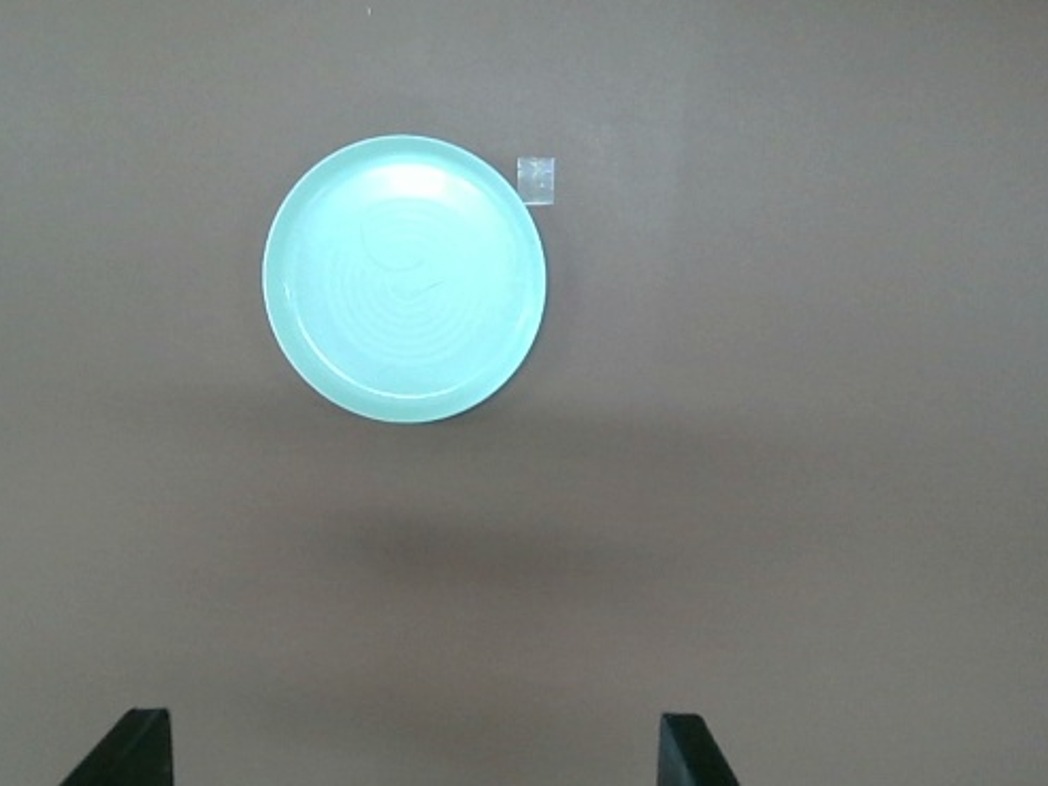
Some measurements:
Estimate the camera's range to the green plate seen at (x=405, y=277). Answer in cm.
54.9 cm

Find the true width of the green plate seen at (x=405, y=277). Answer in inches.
7.3 in

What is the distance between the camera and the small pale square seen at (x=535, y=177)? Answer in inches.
21.1 in

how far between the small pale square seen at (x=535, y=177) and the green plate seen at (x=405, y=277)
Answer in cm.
10.7 cm

